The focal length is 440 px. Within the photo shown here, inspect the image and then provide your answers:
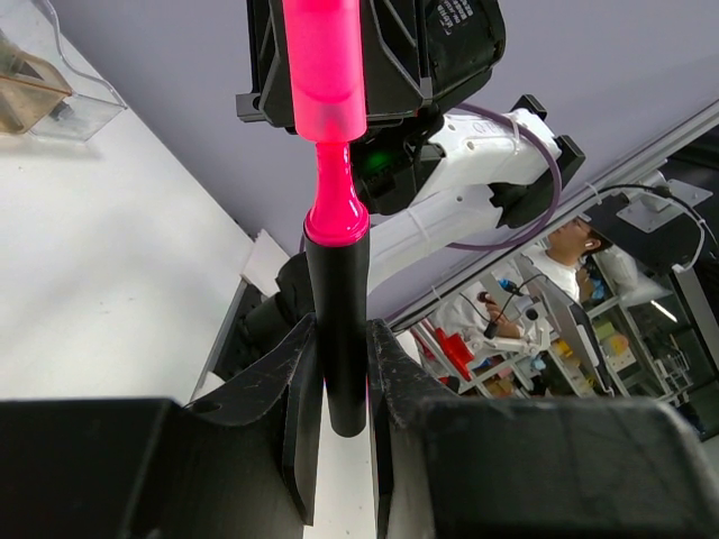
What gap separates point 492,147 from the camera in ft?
1.25

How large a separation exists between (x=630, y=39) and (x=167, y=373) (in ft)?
2.64

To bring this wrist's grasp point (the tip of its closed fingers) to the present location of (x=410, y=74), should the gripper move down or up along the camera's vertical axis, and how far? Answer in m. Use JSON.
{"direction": "up", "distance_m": 0.090}

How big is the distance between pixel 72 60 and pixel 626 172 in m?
0.87

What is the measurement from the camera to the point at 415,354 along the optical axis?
1.24 meters

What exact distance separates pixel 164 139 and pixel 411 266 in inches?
18.94

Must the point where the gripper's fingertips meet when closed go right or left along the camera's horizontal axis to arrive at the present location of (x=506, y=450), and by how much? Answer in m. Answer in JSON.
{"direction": "right", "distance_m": 0.016}

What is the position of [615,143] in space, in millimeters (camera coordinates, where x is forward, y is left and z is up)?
(754, -437, 230)

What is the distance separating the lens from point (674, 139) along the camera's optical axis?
2.422ft

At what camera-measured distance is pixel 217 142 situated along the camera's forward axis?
72.4cm

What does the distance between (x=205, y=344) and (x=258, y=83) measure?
35.4cm

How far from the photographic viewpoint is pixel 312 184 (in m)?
0.77

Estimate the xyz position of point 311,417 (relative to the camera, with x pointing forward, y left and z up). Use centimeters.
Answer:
(8.9, 1.0, -2.9)

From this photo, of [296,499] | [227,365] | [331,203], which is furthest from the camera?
[227,365]

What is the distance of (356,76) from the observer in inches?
3.60

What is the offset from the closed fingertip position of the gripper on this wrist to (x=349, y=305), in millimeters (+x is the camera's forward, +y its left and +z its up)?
(-28, -2, 8)

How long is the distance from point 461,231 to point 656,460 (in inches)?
18.85

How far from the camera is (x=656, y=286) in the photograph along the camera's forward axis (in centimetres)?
417.8

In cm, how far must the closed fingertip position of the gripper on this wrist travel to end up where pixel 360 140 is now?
17.3

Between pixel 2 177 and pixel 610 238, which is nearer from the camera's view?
pixel 2 177

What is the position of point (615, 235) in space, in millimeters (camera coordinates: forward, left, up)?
(824, -476, 77)

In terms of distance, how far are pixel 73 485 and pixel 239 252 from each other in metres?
0.66

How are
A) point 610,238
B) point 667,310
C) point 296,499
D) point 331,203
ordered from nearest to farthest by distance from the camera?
point 296,499
point 331,203
point 610,238
point 667,310

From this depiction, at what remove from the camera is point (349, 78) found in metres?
0.09

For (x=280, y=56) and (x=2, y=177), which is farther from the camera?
(x=2, y=177)

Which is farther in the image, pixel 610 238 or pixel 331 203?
pixel 610 238

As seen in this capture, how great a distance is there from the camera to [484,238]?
0.79 m
